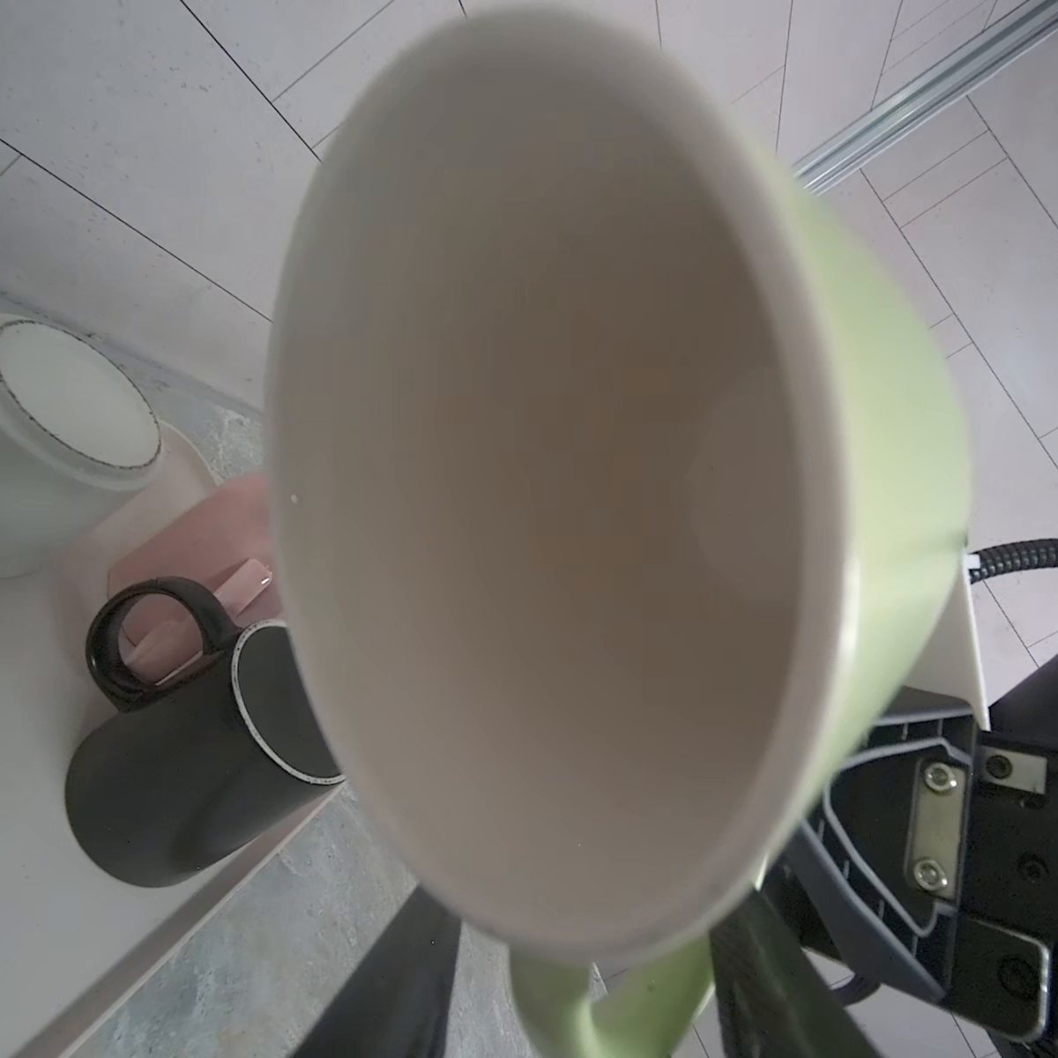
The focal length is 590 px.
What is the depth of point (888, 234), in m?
0.707
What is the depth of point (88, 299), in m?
0.409
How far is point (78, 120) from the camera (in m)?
0.327
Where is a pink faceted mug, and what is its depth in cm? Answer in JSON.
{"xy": [217, 541], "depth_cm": 30.6}
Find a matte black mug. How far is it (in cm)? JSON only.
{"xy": [211, 758], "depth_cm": 23.7}
